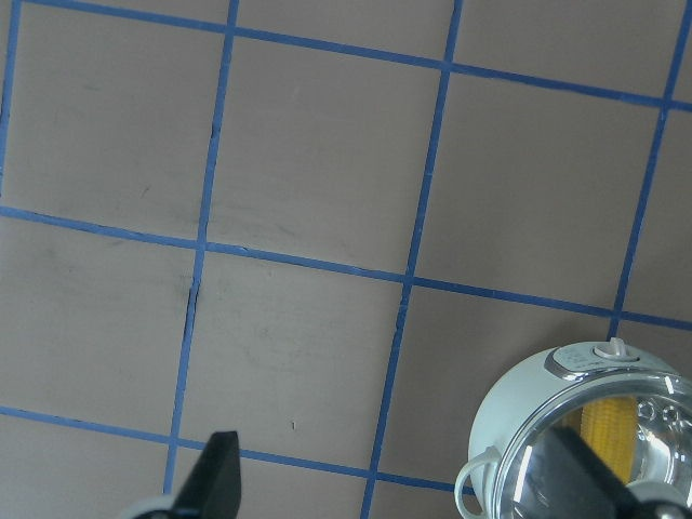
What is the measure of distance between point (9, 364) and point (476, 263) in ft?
1.834

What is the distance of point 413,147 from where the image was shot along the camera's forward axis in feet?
1.816

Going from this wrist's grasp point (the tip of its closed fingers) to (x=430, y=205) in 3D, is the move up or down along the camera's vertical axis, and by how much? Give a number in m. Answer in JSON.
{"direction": "up", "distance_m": 0.117}

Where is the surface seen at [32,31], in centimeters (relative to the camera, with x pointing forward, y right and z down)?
(54.6, -34.9, -24.9)

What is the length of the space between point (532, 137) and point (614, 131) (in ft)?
0.295

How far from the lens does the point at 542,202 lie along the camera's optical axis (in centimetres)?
55.7

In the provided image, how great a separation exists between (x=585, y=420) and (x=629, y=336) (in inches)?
5.06

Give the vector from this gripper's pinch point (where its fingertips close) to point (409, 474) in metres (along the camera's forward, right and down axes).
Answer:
(0.433, 0.058, 0.198)

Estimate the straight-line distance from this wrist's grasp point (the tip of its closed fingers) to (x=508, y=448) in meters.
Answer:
0.351

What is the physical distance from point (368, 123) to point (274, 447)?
391 millimetres

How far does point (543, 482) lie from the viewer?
1.633 feet

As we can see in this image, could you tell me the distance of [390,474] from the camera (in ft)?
1.950

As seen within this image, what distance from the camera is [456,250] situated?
0.565 m

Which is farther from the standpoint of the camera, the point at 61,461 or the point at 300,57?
the point at 61,461

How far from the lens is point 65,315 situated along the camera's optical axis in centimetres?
58.0

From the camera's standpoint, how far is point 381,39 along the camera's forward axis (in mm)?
542

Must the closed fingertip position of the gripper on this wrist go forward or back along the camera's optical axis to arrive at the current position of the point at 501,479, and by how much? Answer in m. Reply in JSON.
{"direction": "forward", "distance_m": 0.300}

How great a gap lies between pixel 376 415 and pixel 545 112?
0.391m

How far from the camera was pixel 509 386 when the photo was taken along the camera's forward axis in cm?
52.6

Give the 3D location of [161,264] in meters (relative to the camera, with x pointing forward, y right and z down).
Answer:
(0.572, -0.216, 0.007)

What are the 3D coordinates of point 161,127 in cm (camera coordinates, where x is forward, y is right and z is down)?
(55.6, -21.0, -14.6)

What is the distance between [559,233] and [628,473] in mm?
256

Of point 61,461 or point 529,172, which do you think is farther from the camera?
point 61,461

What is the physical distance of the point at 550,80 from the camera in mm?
543
